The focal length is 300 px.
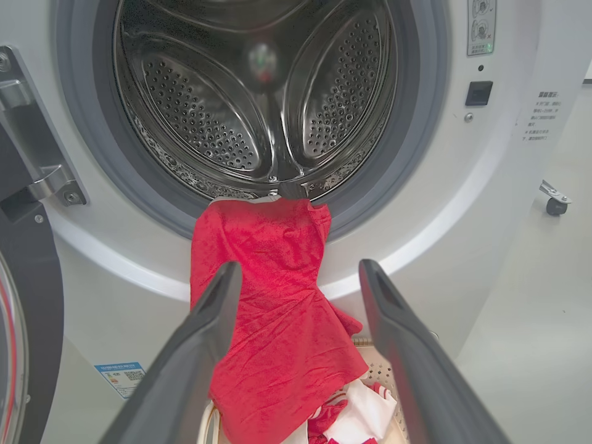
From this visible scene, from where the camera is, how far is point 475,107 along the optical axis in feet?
0.836

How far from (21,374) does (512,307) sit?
865mm

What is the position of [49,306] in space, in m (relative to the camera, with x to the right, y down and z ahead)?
(-0.205, 0.070, 0.238)

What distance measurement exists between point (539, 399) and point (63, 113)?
79.8cm

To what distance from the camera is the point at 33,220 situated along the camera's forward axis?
22.8cm

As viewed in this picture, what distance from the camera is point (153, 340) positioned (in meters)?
0.391

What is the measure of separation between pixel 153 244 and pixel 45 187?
104 mm

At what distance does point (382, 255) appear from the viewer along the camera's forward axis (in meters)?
0.337

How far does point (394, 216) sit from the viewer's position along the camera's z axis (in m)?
0.309

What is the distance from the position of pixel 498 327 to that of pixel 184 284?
0.656 meters

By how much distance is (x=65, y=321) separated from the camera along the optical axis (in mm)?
362

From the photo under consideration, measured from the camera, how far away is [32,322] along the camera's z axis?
0.729 ft

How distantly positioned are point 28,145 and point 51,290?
123mm

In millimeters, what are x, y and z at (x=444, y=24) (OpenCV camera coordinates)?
(115, -153, 233)

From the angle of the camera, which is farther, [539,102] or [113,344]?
[113,344]

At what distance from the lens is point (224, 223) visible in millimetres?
291

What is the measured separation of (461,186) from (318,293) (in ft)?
0.575

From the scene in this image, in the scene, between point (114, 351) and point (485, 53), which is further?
point (114, 351)

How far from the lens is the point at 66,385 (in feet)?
1.339

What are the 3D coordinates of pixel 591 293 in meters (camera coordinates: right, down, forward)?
(0.805, 0.193, 0.774)
